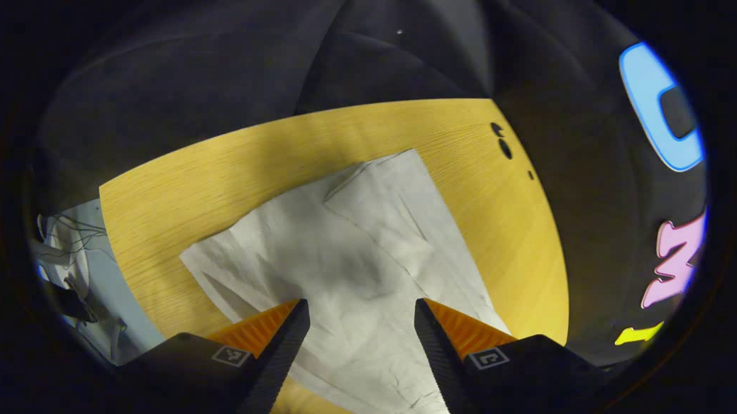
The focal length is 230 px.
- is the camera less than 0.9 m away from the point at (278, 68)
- yes
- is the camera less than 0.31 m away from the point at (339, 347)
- yes
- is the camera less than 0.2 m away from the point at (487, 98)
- no
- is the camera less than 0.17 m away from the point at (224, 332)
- yes
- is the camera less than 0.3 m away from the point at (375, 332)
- yes
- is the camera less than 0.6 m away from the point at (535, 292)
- yes
